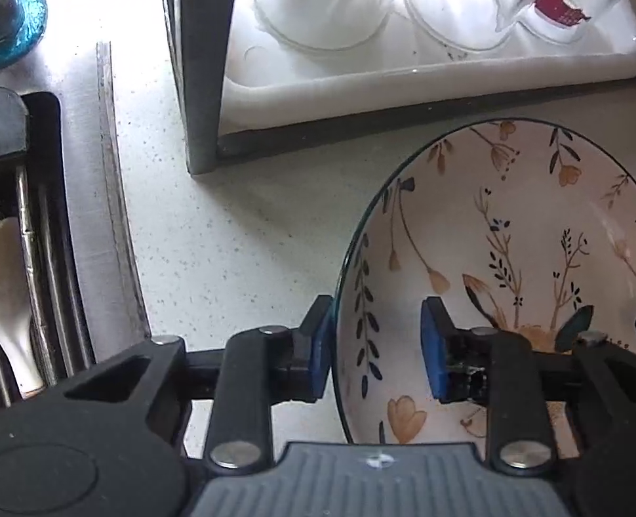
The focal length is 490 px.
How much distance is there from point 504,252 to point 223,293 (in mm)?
120

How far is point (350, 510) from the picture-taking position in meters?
0.054

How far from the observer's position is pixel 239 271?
198mm

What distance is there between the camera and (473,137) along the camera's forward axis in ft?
0.605

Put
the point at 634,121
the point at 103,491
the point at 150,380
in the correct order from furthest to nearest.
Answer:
1. the point at 634,121
2. the point at 150,380
3. the point at 103,491

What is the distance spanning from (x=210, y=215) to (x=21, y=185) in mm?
88

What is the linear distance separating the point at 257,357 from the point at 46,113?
0.528 ft

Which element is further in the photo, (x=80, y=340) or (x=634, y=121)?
(x=634, y=121)

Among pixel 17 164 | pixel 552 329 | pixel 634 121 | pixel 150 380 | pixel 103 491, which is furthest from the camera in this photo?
pixel 634 121

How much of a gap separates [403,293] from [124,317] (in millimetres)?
110

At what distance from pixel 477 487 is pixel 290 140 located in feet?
0.550

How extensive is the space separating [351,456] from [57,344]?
0.560ft

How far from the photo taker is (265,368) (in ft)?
0.299

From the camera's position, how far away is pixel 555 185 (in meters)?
0.201

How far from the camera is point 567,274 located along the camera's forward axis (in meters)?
0.209

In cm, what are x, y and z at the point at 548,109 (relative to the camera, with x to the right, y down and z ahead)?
(12.7, -8.1, 24.2)

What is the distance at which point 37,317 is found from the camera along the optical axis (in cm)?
18.8

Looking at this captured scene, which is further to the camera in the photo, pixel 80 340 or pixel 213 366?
pixel 80 340

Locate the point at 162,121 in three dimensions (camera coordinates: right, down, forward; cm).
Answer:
(-6.7, -5.6, 19.6)

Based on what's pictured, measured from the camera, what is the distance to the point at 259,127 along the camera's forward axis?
190mm

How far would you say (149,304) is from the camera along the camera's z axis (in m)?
0.189

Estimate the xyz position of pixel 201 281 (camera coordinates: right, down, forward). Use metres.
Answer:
(-0.047, 0.010, 0.195)
